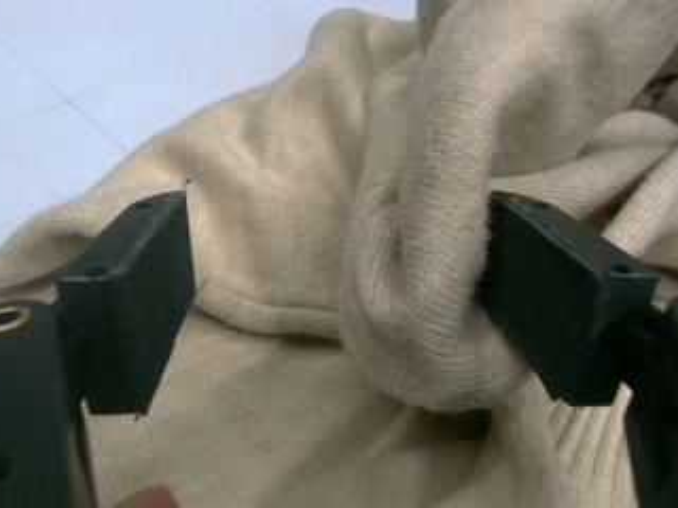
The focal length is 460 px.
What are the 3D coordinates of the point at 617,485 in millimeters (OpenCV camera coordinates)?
(74, 62, 126)

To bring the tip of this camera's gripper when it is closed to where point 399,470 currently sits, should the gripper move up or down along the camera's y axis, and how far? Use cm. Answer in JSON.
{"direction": "down", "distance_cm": 6.1}

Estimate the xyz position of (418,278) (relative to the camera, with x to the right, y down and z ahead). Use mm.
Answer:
(16, 5, 96)

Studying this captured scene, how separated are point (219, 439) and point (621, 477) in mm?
108

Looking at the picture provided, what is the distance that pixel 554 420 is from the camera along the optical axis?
0.422 feet

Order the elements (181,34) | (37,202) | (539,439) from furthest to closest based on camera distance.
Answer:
1. (181,34)
2. (37,202)
3. (539,439)

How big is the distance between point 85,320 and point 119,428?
0.188ft

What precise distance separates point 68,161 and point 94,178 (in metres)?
0.013

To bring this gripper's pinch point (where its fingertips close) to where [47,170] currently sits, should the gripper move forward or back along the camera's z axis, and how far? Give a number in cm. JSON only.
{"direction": "forward", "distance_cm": 5.3}

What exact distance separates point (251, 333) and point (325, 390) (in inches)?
1.03

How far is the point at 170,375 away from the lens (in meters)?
0.124

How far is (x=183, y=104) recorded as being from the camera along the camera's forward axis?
19.5 centimetres

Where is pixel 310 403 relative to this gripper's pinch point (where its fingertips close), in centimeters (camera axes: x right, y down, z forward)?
(-0.7, 4.5, 1.8)

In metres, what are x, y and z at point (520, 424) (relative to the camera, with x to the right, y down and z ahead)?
(0.045, 0.043, 0.117)

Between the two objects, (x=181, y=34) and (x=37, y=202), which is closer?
(x=37, y=202)

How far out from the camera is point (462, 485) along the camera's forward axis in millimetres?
120

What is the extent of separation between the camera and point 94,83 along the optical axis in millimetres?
194

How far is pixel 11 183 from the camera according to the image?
0.508 ft

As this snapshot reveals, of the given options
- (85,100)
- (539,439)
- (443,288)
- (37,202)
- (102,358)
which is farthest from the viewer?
(85,100)

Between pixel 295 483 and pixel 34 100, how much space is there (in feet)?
0.589

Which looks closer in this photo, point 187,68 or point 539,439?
point 539,439

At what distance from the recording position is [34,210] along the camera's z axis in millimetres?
150

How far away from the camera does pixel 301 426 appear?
122mm

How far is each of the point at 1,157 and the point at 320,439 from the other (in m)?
0.151

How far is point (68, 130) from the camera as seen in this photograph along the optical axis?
174 millimetres

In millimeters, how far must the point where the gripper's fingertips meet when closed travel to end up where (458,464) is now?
71
